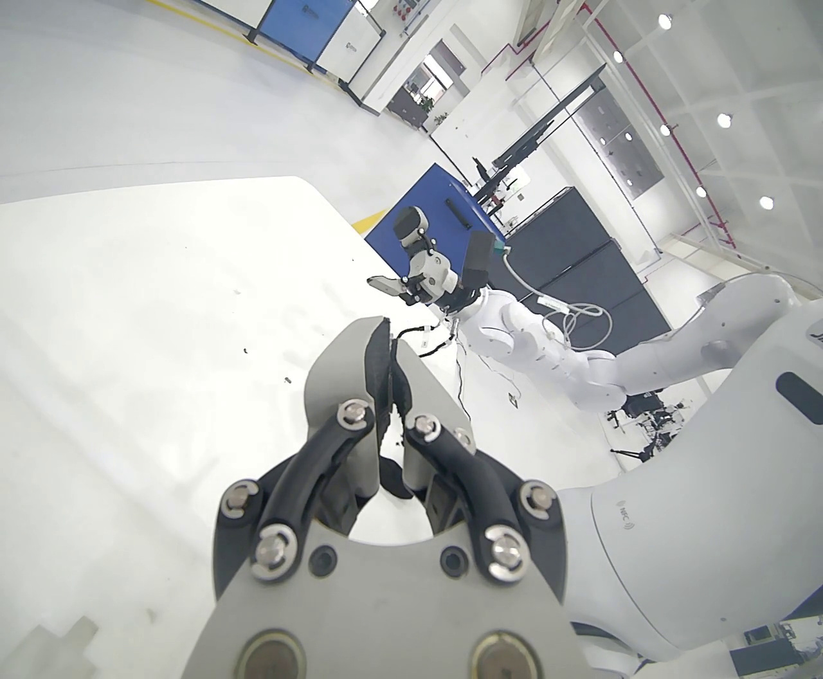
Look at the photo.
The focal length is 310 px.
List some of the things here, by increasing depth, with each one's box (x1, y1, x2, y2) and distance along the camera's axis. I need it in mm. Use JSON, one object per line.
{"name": "blue metal cabinet", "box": [366, 164, 505, 276], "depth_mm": 1150}
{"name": "blue metal cabinet", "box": [259, 0, 354, 63], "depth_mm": 3612}
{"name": "dark gray cabinet", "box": [490, 187, 671, 354], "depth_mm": 3675}
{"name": "dark gray cabinet", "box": [387, 88, 428, 128], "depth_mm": 5974}

